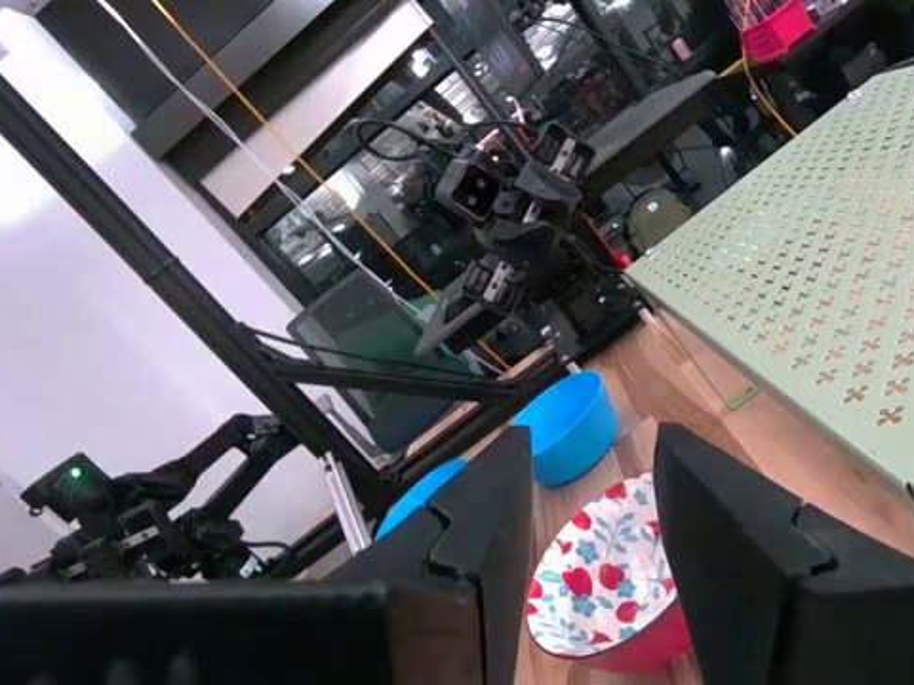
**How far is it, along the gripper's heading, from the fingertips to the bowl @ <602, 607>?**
0.187 meters

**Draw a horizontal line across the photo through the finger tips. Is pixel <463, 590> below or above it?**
Below

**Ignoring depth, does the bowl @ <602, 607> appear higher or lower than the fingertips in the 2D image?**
Lower

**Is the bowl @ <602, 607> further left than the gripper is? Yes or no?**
No

